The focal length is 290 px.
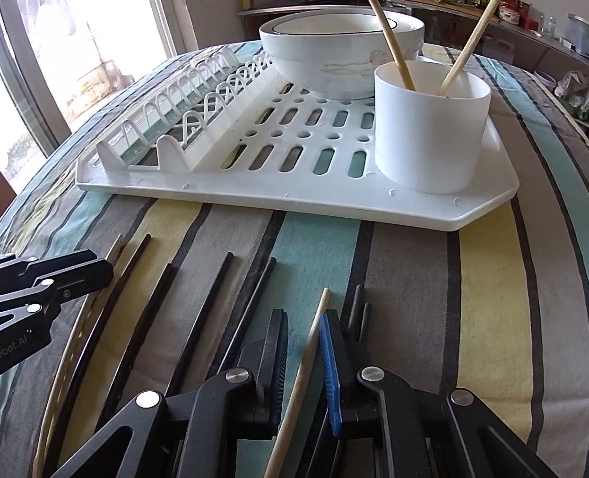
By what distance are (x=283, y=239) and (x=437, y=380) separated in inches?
4.24

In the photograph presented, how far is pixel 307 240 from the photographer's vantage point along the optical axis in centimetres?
15.9

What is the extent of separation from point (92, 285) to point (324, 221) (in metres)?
0.144

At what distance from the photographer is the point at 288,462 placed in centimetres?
9.2

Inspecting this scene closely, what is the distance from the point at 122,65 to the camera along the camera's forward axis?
7.627 ft

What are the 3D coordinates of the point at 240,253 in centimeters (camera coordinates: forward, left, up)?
(16.0, 3.0, -0.8)

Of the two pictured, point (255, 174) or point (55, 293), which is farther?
point (255, 174)

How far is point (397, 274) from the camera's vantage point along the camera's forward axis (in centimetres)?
13.9

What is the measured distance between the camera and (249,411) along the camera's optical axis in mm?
66

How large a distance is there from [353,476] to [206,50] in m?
0.655

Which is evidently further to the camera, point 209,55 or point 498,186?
point 209,55

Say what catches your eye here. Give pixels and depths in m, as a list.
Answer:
- white cup [430,137]: 0.127 m
- white drying rack [303,203]: 0.156 m

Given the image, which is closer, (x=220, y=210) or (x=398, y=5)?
(x=220, y=210)

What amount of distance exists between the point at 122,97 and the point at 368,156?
1.533 feet

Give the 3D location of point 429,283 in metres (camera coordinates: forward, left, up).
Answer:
(0.134, -0.067, -0.022)

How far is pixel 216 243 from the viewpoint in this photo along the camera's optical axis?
166mm

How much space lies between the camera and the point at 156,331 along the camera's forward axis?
0.135m

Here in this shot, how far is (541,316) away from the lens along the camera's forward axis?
110mm
